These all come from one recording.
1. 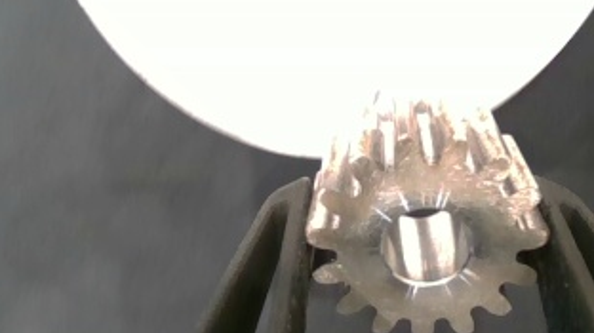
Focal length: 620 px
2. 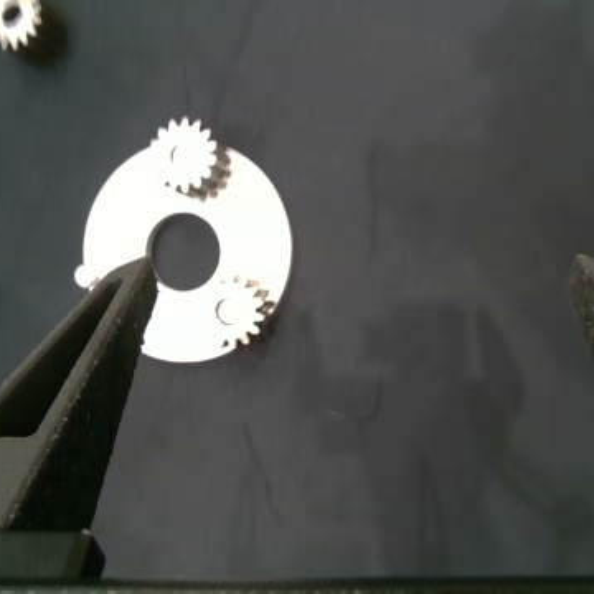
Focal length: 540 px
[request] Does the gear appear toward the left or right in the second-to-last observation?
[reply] Right
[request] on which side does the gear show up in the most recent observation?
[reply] Left
